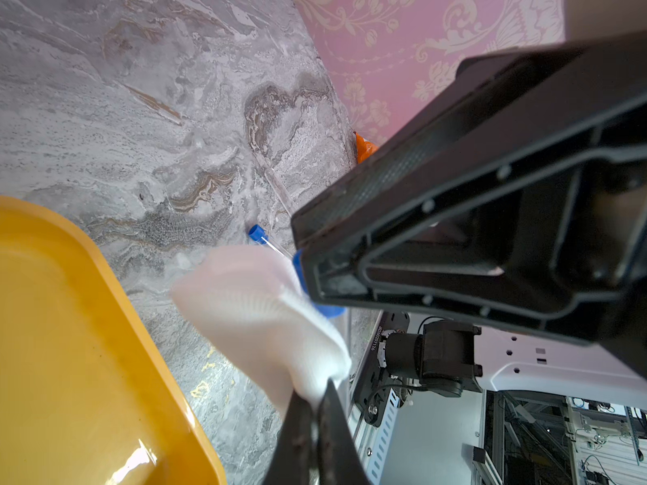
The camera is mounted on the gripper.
Could you estimate how far point (460, 37) is from the camera? [metres] No need to be exact.
=> 0.44 m
Could you estimate how far point (449, 391) is from the camera? [metres] No need to be exact.
=> 0.35 m
Could you estimate how far point (373, 31) is from the camera? [metres] No need to be exact.
=> 0.48 m
Could you estimate how far point (72, 351) is from the camera? [metres] No need to be exact.
=> 0.18 m
Could you estimate how far point (7, 336) is from the camera? [metres] No need to be exact.
=> 0.16 m
Could you estimate how far point (436, 415) is from the camera? [metres] No need to be exact.
=> 0.58 m
